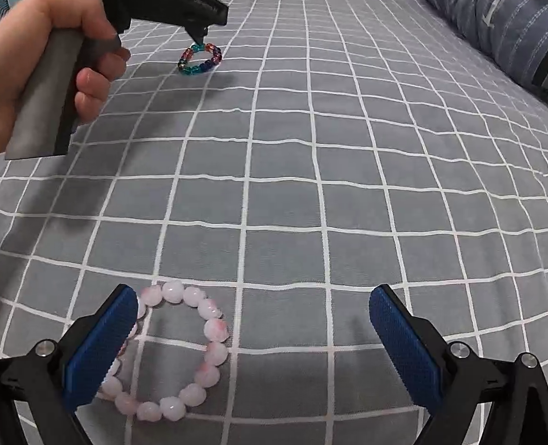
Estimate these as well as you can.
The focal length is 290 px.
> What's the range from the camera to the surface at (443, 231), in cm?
Around 17.8 centimetres.
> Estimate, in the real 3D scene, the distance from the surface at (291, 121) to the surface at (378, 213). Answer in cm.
Around 10.3 centimetres.
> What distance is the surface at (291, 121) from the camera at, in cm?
Around 22.5 centimetres.
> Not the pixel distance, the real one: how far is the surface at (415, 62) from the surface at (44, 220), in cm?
Around 45.0 centimetres.
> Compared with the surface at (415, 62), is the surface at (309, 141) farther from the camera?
No.
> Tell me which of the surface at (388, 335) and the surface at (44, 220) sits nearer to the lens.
The surface at (388, 335).
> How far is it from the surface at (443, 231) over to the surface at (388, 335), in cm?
Around 11.6 centimetres.
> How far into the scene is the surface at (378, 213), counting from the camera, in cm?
Around 18.4 centimetres.
